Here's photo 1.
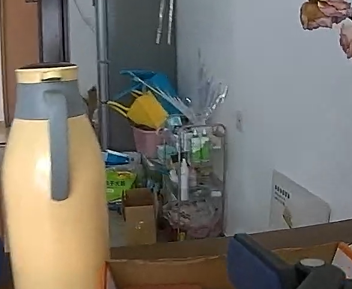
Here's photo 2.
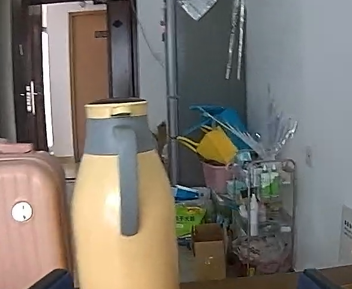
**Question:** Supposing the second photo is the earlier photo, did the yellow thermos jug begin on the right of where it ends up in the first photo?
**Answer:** Yes.

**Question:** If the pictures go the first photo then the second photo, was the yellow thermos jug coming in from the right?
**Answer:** No.

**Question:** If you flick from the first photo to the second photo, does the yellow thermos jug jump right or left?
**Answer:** Right.

